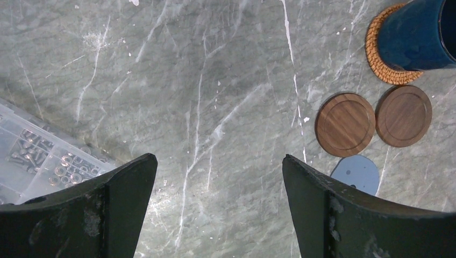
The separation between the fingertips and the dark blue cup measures 10 in.
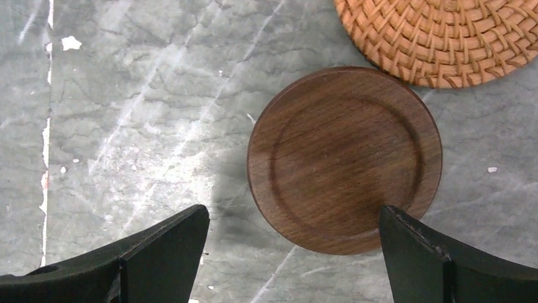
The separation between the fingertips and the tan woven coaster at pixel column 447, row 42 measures 4 in.
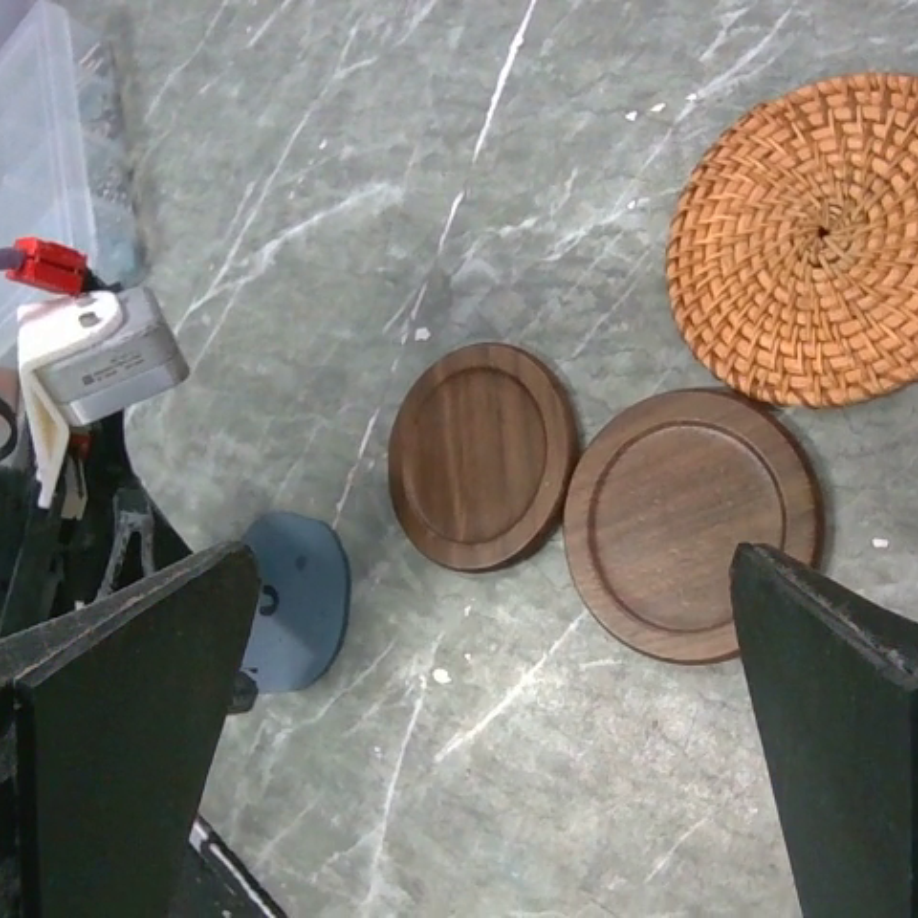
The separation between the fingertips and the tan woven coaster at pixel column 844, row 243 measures 7 in.
